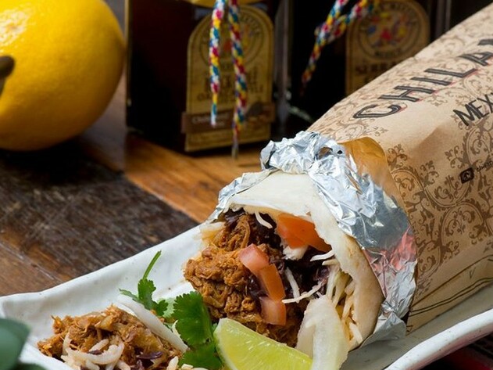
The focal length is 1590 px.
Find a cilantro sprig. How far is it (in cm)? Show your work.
Location: (182, 320)
Opposite edges: (143, 274), (221, 365)
Size in pixels = √((221 - 143)² + (365 - 274)²) = 120 px
Real size ≈ 5.1 cm
Distance from the camera = focal length × real size / size in pixels = 1590 × 5.1 / 120 = 67.6 cm
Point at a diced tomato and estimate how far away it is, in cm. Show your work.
Location: (299, 232)
Opposite edges: (276, 220), (330, 249)
Size in pixels = √((330 - 276)² + (249 - 220)²) = 61 px
Real size ≈ 2.6 cm
Distance from the camera = focal length × real size / size in pixels = 1590 × 2.6 / 61 = 67.8 cm
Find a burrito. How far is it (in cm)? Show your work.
Location: (286, 268)
Opposite edges: (219, 213), (367, 335)
Size in pixels = √((367 - 219)² + (335 - 213)²) = 192 px
Real size ≈ 8.3 cm
Distance from the camera = focal length × real size / size in pixels = 1590 × 8.3 / 192 = 68.7 cm
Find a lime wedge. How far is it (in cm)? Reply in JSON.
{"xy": [262, 363], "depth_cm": 66.4}
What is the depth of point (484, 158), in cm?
74.1
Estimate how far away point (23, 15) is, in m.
0.843
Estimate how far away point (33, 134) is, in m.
0.877
